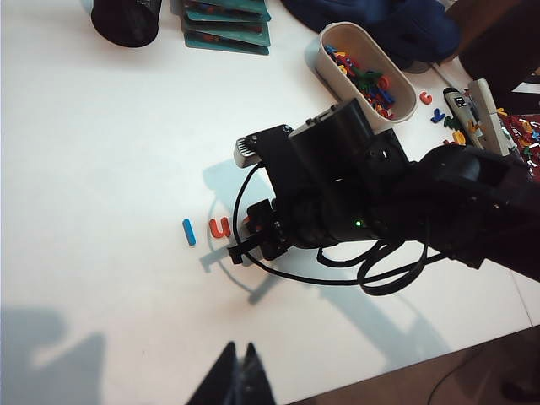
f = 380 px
Q1. What left-right shift would put the TCP in line with the tiny blue magnet near x=186, y=224? Reply in plain English.
A1. It's 9.7 cm left.

